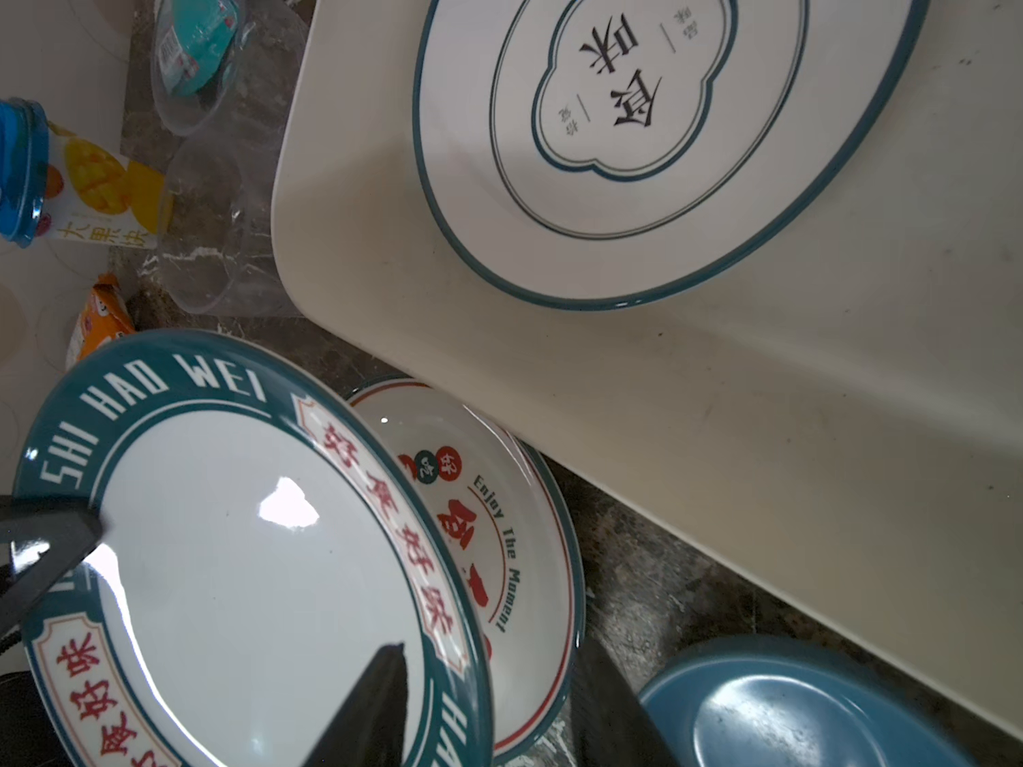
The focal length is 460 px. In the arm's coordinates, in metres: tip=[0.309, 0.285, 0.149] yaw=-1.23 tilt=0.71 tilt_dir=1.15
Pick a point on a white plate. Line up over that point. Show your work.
White plate: pixel (488, 489)
Where the gripper would land: (644, 521)
Gap right in the picture ≈ -0.081 m
Gap up in the picture ≈ 0.008 m
Picture right, in the arm's axes = (cos(yaw), sin(yaw)) = (cos(-1.23), sin(-1.23)) = (0.334, -0.942)
Picture up, in the arm's axes = (-sin(yaw), cos(yaw)) = (0.942, 0.334)
Move = gap right · picture right + gap up · picture up = -0.081 · (0.334, -0.942) + 0.008 · (0.942, 0.334) = (-0.020, 0.079) m
Target = tip + move = (0.309, 0.285) + (-0.020, 0.079) = (0.289, 0.364) m
Distance to move = √((-0.020)² + 0.079²) = 0.081 m
Already lined up (within 0.02 m)? 0.081 ≥ 0.02, so no
